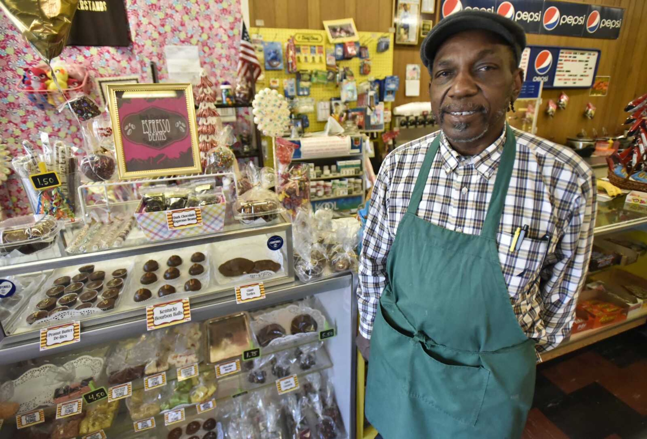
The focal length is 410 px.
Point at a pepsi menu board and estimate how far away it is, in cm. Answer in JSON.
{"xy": [559, 67], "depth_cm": 350.3}
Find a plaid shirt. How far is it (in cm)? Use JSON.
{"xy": [464, 210], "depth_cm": 91.8}
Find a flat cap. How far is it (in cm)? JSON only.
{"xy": [472, 24], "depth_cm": 80.8}
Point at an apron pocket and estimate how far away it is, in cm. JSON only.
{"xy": [431, 372], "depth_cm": 95.5}
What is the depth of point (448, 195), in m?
0.943
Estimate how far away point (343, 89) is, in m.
3.051
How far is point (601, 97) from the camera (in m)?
3.825
